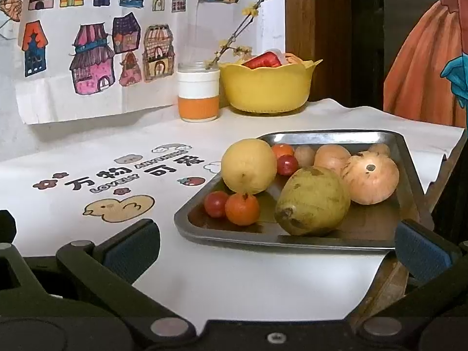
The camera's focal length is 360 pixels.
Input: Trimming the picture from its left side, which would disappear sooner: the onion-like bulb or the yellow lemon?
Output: The yellow lemon
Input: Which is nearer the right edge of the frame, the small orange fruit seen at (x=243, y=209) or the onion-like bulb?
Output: The onion-like bulb
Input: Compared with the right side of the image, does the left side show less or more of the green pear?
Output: Less
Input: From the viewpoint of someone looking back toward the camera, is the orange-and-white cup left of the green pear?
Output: No
